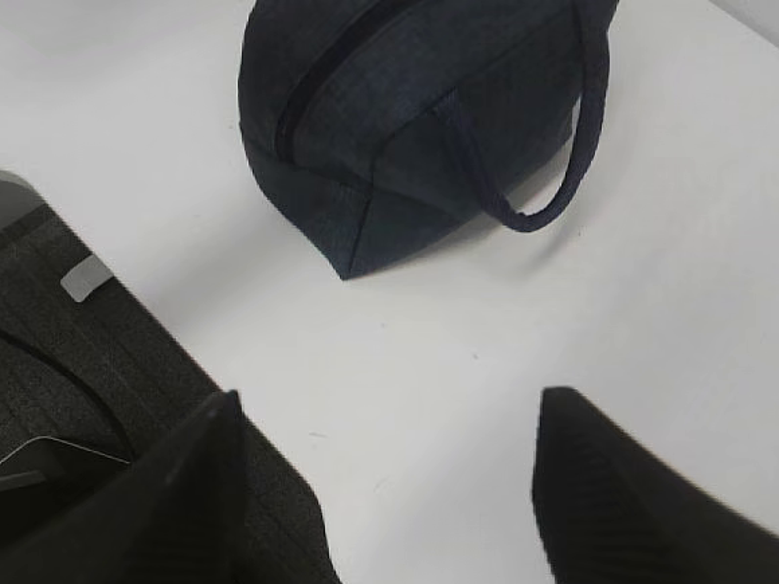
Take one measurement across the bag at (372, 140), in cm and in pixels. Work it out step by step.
True span ≈ 22.2 cm
Edges: (242, 140), (599, 140)
Span in the image = 599 - 242 = 357 px
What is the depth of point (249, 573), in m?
1.109
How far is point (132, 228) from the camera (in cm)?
48.0
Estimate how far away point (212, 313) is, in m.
0.461
